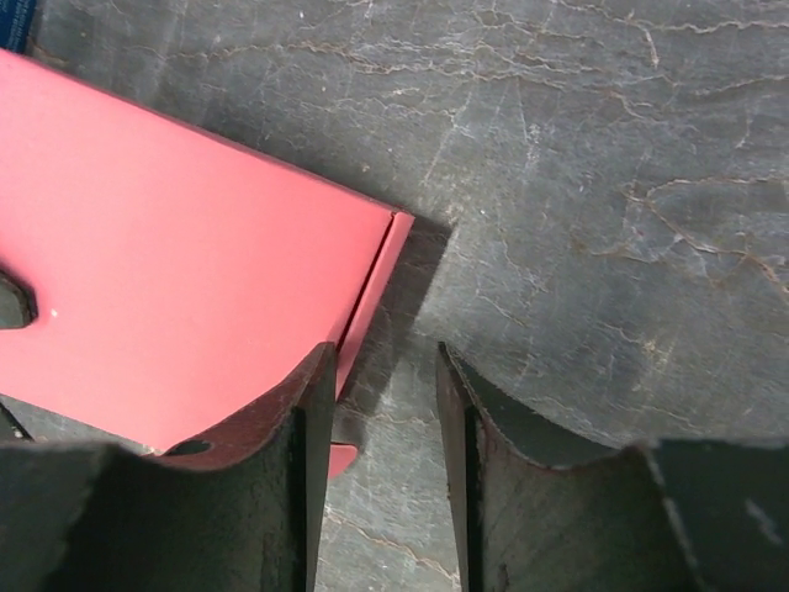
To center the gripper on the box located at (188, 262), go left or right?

Left.

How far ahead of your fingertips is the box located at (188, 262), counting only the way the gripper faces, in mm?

23 mm.

